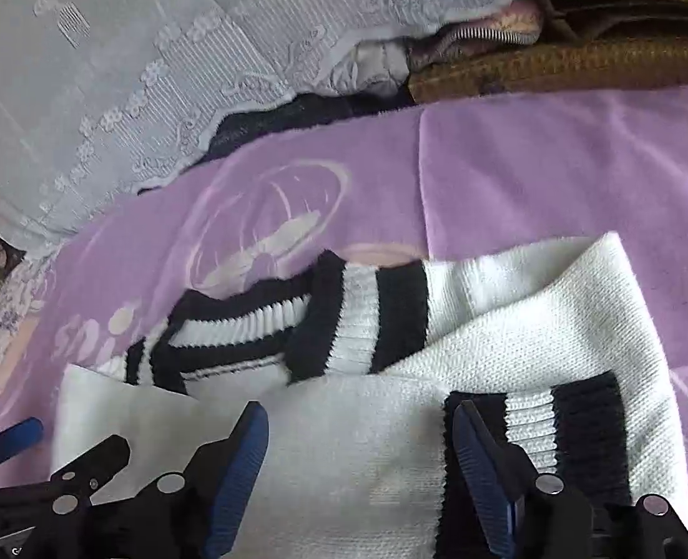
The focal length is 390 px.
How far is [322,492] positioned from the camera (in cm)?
12.3

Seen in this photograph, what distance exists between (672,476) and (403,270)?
0.482 feet

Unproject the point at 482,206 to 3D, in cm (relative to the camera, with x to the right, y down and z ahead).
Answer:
(7.2, -3.9, 19.0)

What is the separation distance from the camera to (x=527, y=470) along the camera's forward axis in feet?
0.24

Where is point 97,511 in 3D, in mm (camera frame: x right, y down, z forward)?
(-60, 53, 65)

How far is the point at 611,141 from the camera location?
163 millimetres

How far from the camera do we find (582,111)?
191 mm

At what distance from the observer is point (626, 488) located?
77 mm

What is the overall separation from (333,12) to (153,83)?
0.931ft

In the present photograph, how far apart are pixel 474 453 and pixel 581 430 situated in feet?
0.13

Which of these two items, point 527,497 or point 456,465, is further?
point 456,465

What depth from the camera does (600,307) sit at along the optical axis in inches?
4.97

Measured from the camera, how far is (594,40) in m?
0.28

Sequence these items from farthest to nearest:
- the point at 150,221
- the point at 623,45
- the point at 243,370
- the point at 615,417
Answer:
the point at 150,221 → the point at 623,45 → the point at 243,370 → the point at 615,417

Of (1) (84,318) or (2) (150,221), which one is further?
(2) (150,221)

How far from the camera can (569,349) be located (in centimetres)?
12.5

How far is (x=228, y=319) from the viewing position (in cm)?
24.3

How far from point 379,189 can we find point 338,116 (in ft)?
0.96

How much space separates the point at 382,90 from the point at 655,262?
38.3cm

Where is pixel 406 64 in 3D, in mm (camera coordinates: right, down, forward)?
(69, -252, 395)

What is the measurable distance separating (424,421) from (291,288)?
0.422 feet

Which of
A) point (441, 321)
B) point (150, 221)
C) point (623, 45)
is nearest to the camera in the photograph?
point (441, 321)
